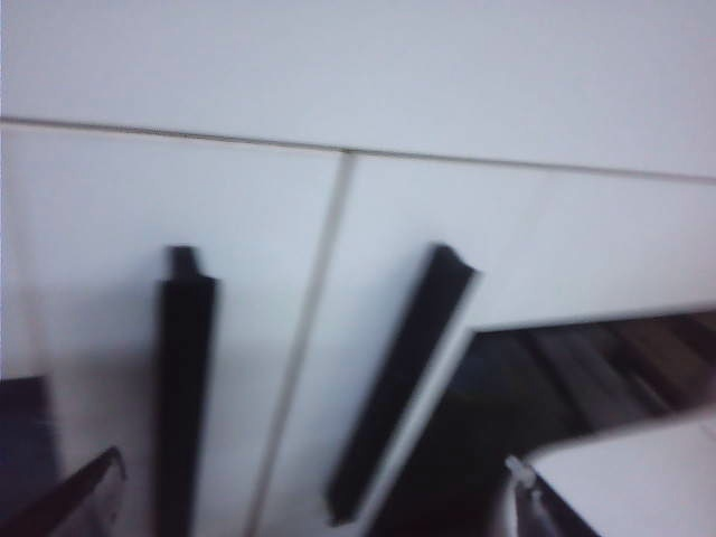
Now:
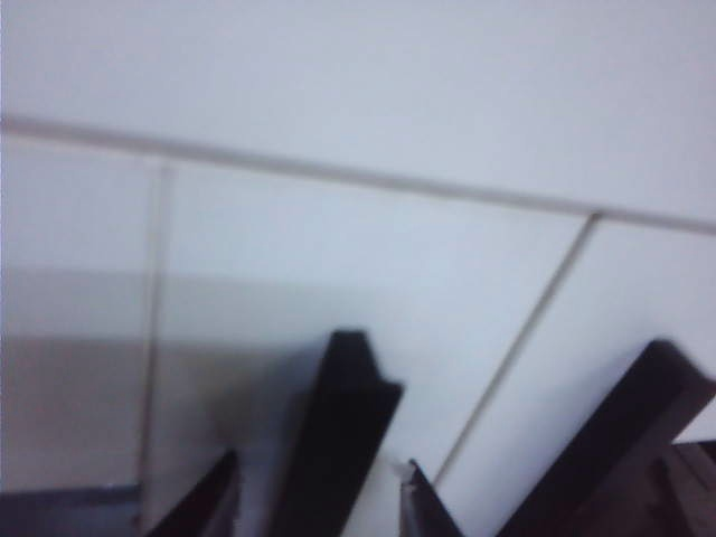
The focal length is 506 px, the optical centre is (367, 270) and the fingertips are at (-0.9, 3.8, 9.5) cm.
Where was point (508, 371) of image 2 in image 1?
[325, 273]
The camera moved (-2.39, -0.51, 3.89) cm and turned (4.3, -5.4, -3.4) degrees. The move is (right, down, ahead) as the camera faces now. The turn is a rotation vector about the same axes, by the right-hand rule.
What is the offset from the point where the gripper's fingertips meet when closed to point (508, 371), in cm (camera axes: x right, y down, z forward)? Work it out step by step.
Match in image 1: (325, 273)
Lens distortion: small
Without the rotation = (325, 273) rotated by (-4.3, 5.4, 3.4) degrees = (371, 310)
Parallax in x = 371 − 508 = -137 px
Pixels from centre = 371 − 367 = 4 px
Depth = (focal length × move right − pixels from centre × move ahead) / parallax = (506 × (-2.39) − 4 × 3.89) / (-137) = (-1209.34 − 15.56) / (-137) = -1224.9 / (-137) = 8.9 cm
Right of the camera = (x − centre x) × depth / focal length = (508 − 367) × 8.9 / 506 = 2.5 cm
Down from the camera = (y − centre y) × depth / focal length = (371 − 270) × 8.9 / 506 = 1.8 cm
Offset = (right, down, depth) − fingertips = (2.5, 1.8, 8.9) − (-0.9, 3.8, 9.5) = (3.4, -2.0, -0.6) cm
Between the fingers? no
